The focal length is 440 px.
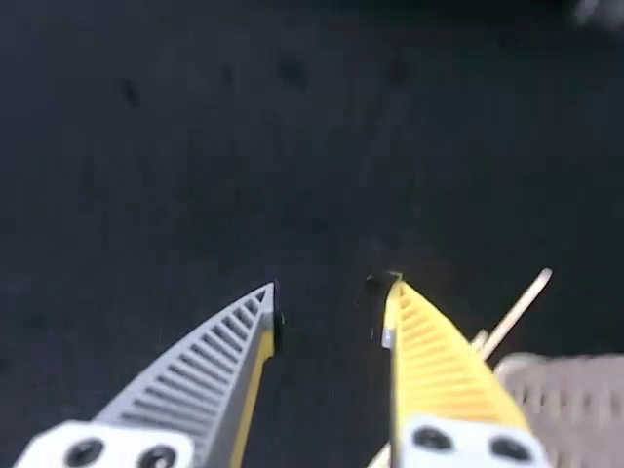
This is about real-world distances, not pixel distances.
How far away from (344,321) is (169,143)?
0.523 ft

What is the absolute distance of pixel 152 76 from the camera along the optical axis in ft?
1.00

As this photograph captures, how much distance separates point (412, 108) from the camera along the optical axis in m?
0.30

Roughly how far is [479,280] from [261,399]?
144 mm

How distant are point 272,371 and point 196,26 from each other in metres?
0.24

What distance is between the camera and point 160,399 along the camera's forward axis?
0.285 feet

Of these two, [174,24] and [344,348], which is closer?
[344,348]

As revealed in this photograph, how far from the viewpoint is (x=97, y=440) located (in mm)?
73

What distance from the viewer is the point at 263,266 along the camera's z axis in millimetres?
264

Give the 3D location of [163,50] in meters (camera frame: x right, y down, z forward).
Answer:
(-0.097, -0.125, 0.313)

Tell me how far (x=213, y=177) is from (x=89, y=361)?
12.7cm

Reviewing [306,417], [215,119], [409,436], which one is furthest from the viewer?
[215,119]

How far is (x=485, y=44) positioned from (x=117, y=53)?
26.5cm

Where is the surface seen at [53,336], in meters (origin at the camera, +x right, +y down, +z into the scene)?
(-0.138, 0.061, 0.247)

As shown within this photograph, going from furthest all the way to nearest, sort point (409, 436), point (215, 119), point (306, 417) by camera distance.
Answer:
point (215, 119) > point (306, 417) > point (409, 436)

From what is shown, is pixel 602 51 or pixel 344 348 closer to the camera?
pixel 344 348

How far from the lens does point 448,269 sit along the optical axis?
0.876ft

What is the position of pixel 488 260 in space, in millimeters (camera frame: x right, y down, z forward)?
(114, 20, 270)

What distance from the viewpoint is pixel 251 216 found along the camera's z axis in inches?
10.81

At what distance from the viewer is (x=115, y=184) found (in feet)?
0.91

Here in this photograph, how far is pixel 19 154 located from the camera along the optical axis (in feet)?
0.93

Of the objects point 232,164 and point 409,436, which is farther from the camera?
point 232,164

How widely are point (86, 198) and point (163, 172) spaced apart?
4.9 cm
